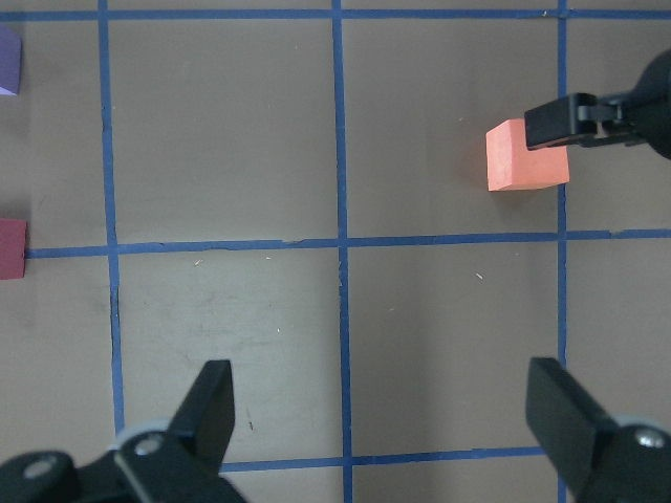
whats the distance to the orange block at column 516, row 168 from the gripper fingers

~14.3 inches

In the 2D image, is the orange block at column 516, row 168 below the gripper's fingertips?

no

